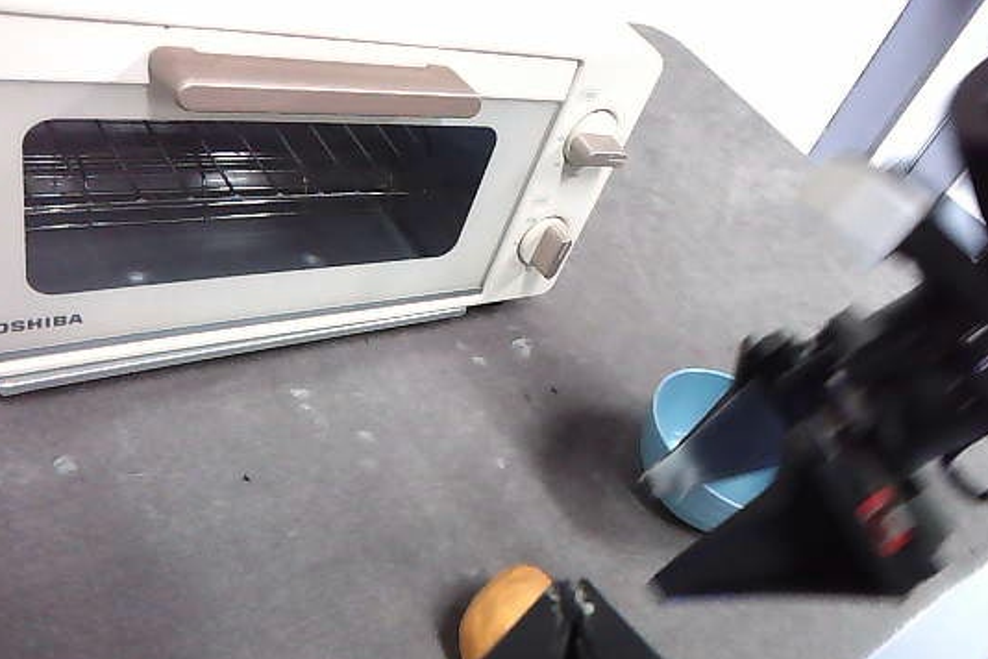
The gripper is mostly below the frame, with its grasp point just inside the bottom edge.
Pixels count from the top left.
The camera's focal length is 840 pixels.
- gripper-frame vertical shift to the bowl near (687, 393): down 93 millimeters
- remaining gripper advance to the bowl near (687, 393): 420 millimeters
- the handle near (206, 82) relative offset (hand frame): left 131 millimeters, up 85 millimeters, forward 223 millimeters
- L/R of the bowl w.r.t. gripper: right
